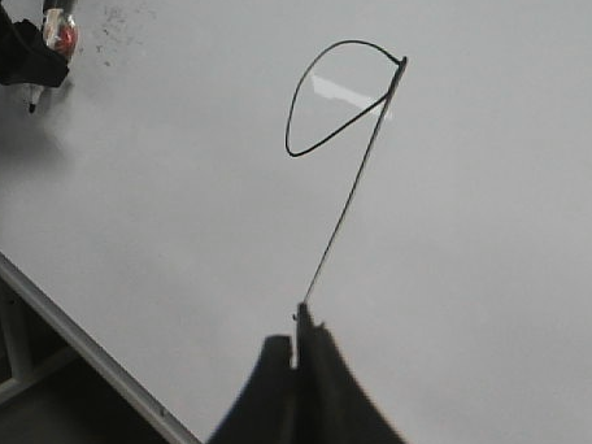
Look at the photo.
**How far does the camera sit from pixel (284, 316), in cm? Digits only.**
46.5

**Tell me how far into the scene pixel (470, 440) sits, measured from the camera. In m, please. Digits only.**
0.390

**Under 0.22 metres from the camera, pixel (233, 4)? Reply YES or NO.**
NO

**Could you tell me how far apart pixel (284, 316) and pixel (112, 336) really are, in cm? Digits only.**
17.4

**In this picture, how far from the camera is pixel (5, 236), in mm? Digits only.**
635

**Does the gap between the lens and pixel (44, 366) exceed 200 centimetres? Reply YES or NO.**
NO

